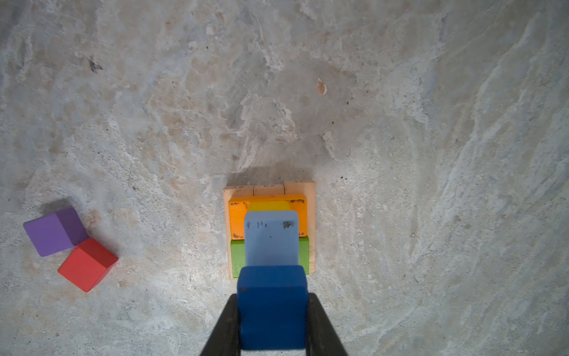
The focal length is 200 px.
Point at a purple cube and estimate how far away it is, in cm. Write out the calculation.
Position in the image: (56, 231)
Opposite edges: (50, 214), (62, 250)
Span in the image = √((62 - 50)² + (250 - 214)²) = 38 px
True span ≈ 2.9 cm
Depth = focal length × true span / span in the image = 200 × 2.9 / 38 = 15.3 cm
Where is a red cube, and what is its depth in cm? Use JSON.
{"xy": [87, 265], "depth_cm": 16.8}
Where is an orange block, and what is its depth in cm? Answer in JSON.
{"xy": [240, 203], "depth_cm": 14.7}
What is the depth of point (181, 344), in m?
0.202
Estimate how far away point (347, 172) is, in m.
0.173
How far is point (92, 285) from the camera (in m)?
0.172
